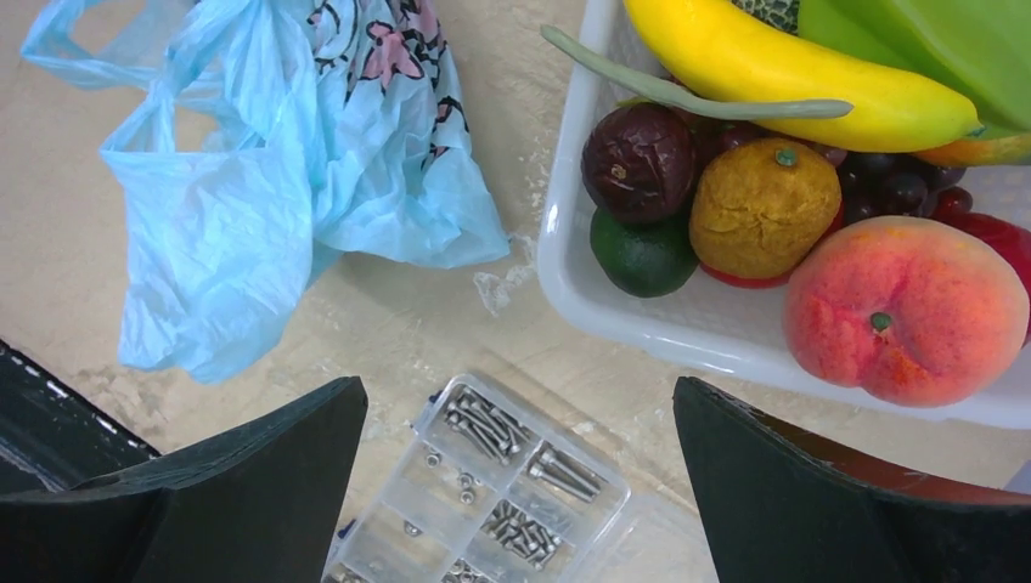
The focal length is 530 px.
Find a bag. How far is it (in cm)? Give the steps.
Pixel: (334, 170)
Opposite edges: (126, 216), (462, 113)
Size in the image = sqrt((462 - 126)^2 + (216 - 113)^2) = 351 px
Actual size: about 16.0 cm
Depth = focal length * actual size / size in the image = 530 * 16.0 / 351 = 24.2 cm
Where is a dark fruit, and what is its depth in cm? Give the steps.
Pixel: (638, 148)
Opposite edges: (638, 103), (638, 224)
Size in the image = 224 - 103 = 121 px
Actual size: about 5.0 cm
Depth = focal length * actual size / size in the image = 530 * 5.0 / 121 = 21.9 cm
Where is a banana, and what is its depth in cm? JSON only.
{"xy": [732, 57], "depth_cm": 19.5}
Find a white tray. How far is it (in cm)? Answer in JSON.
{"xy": [706, 328], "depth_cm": 26.2}
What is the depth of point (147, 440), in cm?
39.0
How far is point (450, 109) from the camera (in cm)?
27.2
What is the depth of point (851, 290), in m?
0.199
